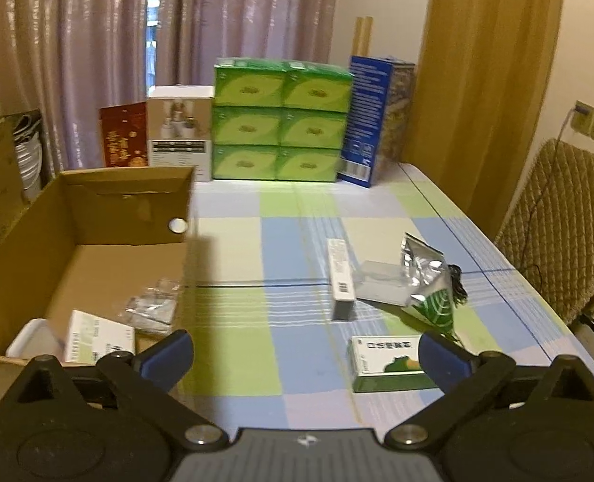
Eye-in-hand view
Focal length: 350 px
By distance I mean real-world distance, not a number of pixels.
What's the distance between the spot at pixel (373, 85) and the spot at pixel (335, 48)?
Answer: About 87.8 centimetres
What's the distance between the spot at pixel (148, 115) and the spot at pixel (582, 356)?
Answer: About 86.6 centimetres
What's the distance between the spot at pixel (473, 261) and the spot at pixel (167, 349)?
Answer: About 57.5 centimetres
